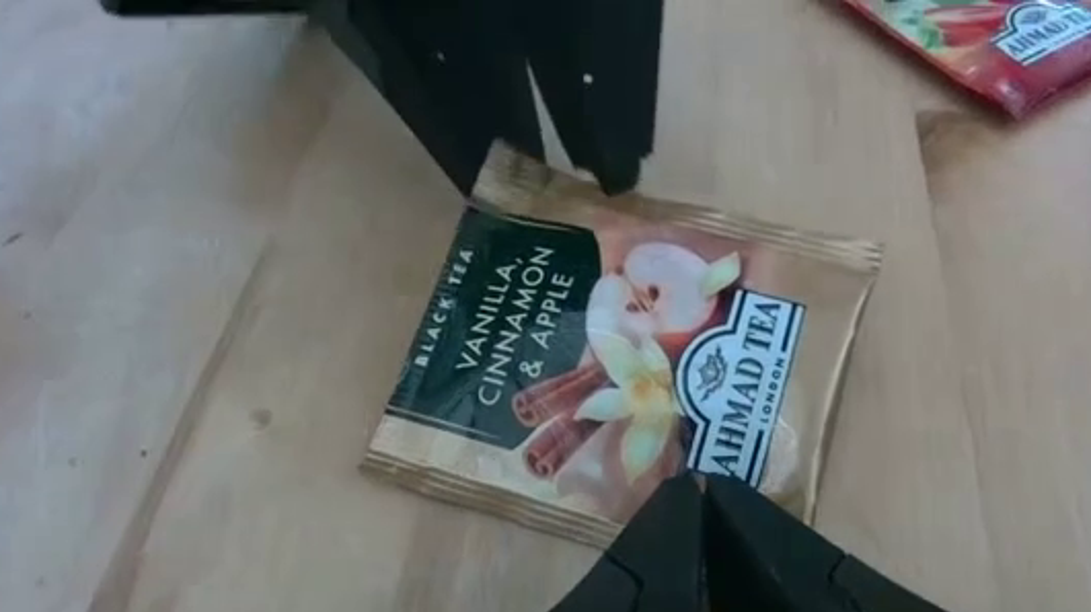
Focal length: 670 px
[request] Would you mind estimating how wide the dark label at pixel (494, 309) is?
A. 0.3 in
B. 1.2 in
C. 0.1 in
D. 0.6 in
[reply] B.
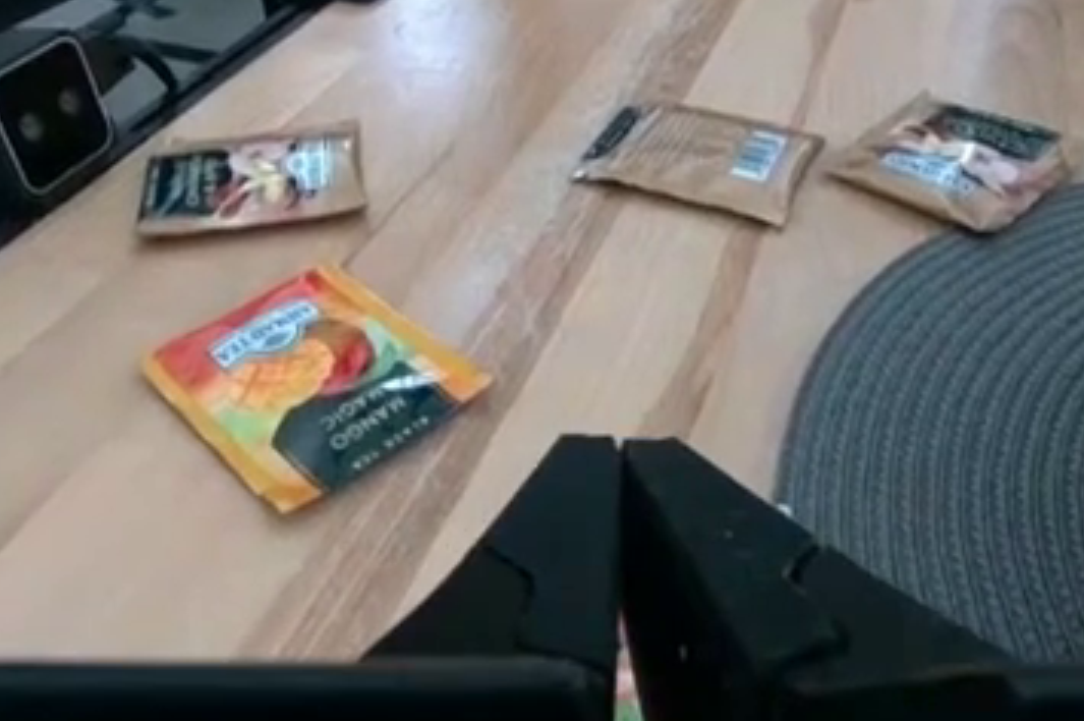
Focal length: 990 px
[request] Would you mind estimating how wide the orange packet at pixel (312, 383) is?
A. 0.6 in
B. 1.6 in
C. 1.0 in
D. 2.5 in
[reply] D.
